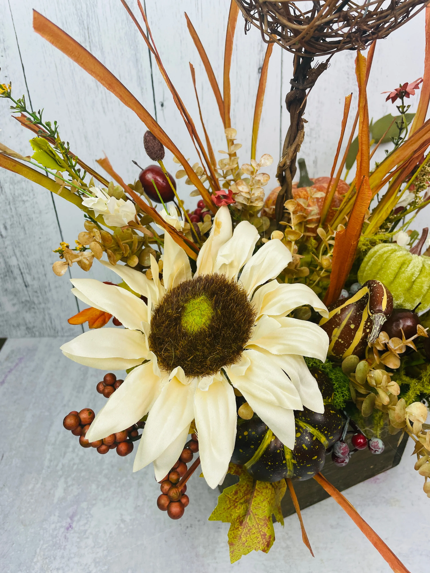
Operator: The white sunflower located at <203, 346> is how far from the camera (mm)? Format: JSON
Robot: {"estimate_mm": 374}
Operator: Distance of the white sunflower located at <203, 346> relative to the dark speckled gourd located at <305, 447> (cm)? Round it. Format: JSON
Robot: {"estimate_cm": 11}
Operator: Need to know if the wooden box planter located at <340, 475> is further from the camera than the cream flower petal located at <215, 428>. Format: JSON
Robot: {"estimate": true}
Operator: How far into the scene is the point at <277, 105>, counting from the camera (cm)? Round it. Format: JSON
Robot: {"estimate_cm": 64}
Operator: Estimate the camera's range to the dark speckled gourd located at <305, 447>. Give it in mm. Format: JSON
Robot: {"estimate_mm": 391}
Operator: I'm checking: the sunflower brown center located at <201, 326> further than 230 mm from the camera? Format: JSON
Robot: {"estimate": true}
